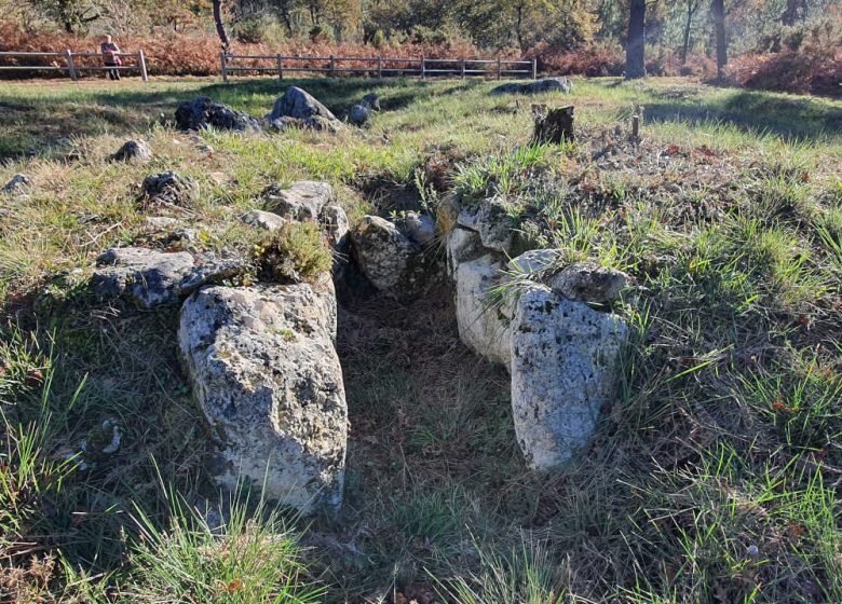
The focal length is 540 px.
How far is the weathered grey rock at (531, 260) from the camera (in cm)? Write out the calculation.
Opposite edges: (508, 263), (560, 258)
Physical size ≈ 41.3 cm
Size in the image = √((560 − 508)² + (263 − 258)²) = 52 px
Depth = focal length × physical size / size in the image = 540 × 41.3 / 52 = 428.9 cm
